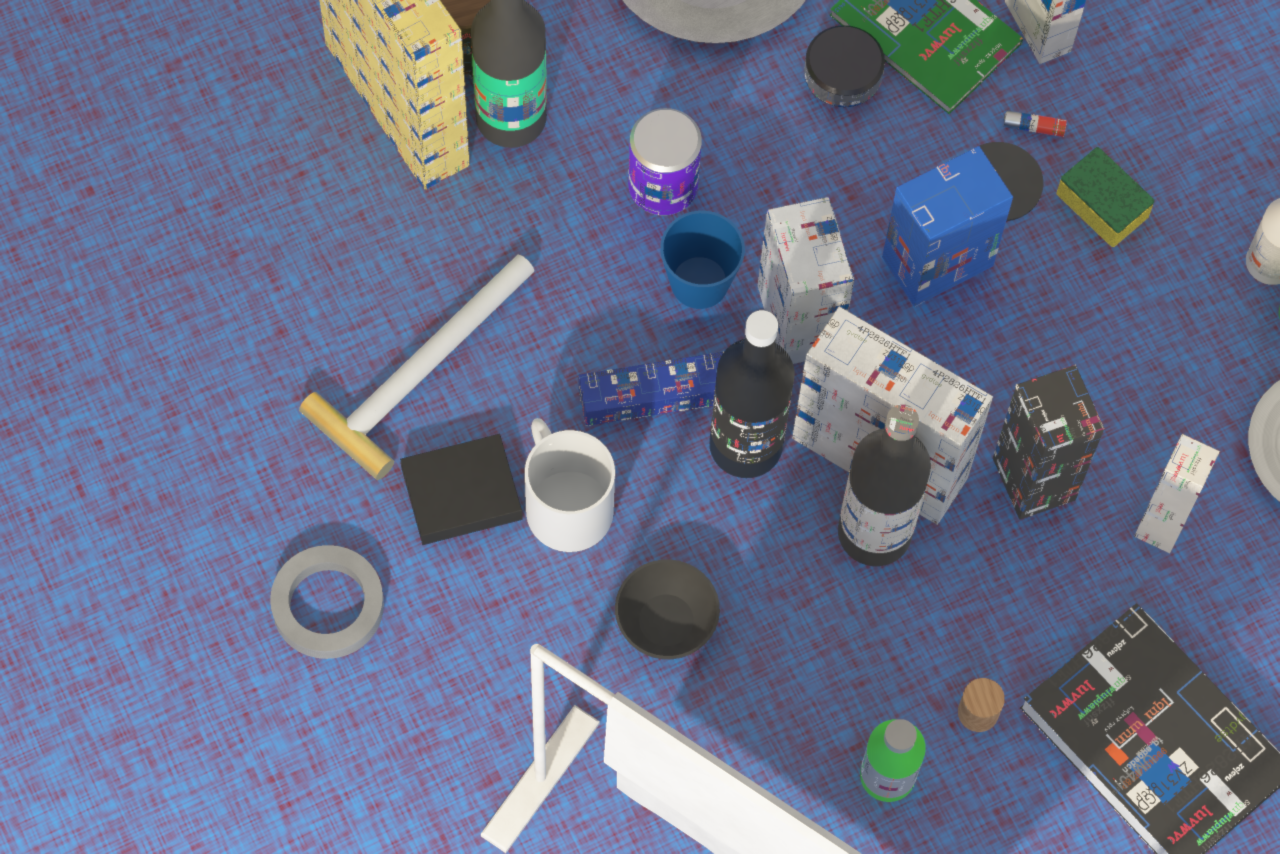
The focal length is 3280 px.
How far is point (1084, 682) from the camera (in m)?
3.250
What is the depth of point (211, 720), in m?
3.250
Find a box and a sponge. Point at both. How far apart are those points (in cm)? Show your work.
Box: pixel (461, 489), depth ≈ 331.7 cm
Sponge: pixel (1105, 196), depth ≈ 344.3 cm
Gap across the image ≈ 73.5 cm
Depth gap = 344.3 − 331.7 = 12.6 cm
Total distance = √(gap across the image² + depth gap²) = √(73.5² + 12.6²) = 74.6 cm
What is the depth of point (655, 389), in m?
3.352
